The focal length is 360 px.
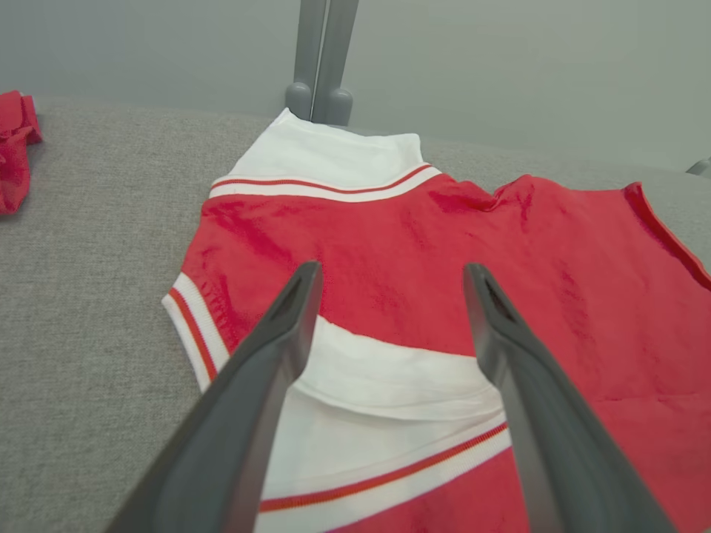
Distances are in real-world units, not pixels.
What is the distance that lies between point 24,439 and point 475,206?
26.8 cm

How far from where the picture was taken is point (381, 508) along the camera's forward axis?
5.61 inches

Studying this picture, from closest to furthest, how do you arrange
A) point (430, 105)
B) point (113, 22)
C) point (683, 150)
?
point (113, 22) < point (430, 105) < point (683, 150)

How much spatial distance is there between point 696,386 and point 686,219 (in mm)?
240

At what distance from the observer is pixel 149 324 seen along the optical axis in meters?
0.171

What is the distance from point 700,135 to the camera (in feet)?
2.445

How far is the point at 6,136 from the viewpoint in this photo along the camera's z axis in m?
0.198

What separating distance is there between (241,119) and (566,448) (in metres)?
0.300

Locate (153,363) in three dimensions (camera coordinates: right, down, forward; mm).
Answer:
(-87, 42, 162)

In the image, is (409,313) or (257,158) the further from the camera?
(257,158)

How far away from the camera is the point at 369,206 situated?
23.8 cm

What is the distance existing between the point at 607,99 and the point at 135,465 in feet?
2.782

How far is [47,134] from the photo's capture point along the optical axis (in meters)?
0.230

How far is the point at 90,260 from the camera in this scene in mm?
182

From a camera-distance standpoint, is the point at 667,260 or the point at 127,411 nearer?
the point at 127,411

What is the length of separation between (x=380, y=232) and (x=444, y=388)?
0.101 meters

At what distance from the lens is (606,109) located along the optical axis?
2.150 feet

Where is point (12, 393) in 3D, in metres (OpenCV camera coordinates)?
(-0.134, 0.050, 0.145)

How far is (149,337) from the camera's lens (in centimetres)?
16.7

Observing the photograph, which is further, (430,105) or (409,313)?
(430,105)

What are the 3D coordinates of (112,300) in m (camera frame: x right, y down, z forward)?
(-0.112, 0.016, 0.173)

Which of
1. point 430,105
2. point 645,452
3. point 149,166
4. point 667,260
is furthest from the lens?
point 430,105

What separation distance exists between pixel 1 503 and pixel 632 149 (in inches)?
40.98
